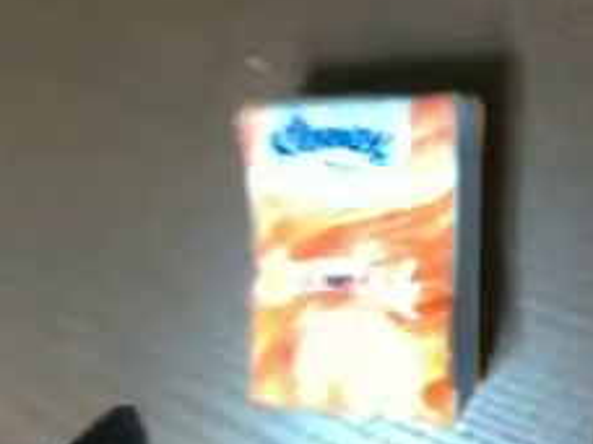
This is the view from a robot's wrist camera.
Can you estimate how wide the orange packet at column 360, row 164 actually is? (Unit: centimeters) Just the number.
5.2
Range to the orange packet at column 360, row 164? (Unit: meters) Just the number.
0.189
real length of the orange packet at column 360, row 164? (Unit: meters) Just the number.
0.073
